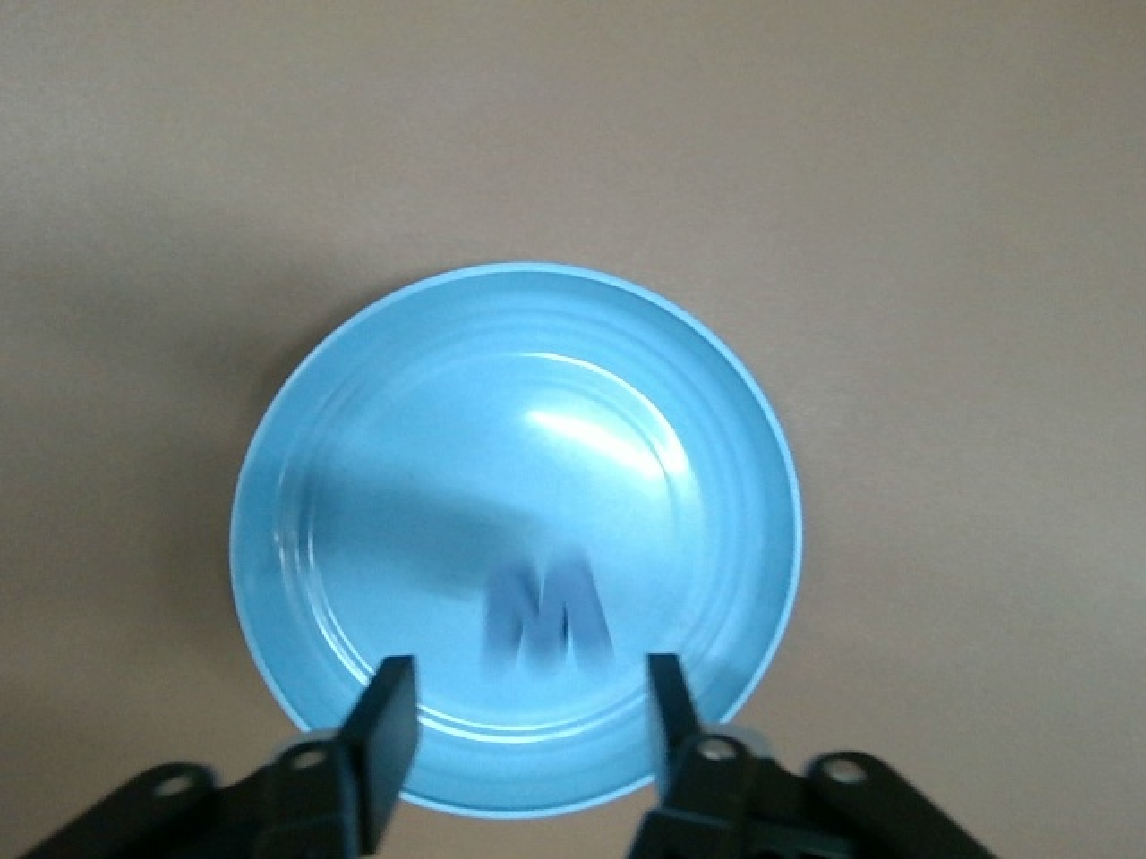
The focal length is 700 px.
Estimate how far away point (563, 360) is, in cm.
25.0
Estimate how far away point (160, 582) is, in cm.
24.5
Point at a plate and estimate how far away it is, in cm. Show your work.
Location: (396, 467)
Opposite edges: (289, 380), (747, 696)
Span in pixels = √((747 - 289)² + (696 - 380)²) = 556 px
Actual span ≈ 19.2 cm
Depth = focal length · actual span / span in pixels = 700 · 19.2 / 556 = 24.2 cm
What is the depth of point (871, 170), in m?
0.26
